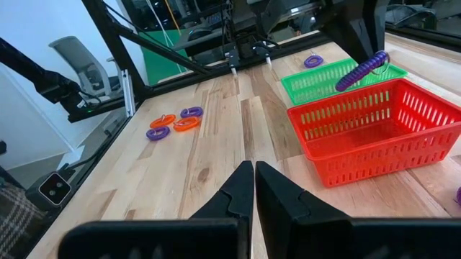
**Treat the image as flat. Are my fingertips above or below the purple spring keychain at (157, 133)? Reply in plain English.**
In the image, the fingertips are below the purple spring keychain at (157, 133).

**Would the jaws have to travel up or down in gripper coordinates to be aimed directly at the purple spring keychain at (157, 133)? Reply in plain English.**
To aim directly at the purple spring keychain at (157, 133), the end effector must shift, in its own frame, down.

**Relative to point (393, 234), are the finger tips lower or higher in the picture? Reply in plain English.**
In the picture, the finger tips appear higher than point (393, 234).

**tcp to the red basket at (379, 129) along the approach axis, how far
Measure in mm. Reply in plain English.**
The remaining forward travel before the fingers are even with the red basket at (379, 129) is 202 millimetres.

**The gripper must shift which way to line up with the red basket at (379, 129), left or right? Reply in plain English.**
From the hand's current position, the red basket at (379, 129) is to the right.

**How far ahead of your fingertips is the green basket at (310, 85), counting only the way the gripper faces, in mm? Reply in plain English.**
Along the tool axis, the green basket at (310, 85) sits beyond the tool tip by 310 millimetres.

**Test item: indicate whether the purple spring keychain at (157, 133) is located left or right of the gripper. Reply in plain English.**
Measured against the claw, the purple spring keychain at (157, 133) lies left.

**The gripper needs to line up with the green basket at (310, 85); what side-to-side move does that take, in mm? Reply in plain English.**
To line the gripper up with the green basket at (310, 85), it needs to move 124 millimetres to the right.

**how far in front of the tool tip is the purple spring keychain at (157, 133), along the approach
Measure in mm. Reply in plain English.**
The approach depth from the fingertips to the purple spring keychain at (157, 133) is about 390 millimetres.

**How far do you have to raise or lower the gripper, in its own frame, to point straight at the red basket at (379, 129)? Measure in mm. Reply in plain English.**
The TCP, moving up or down in the gripper frame to center on the red basket at (379, 129), needs to go 55 millimetres down.

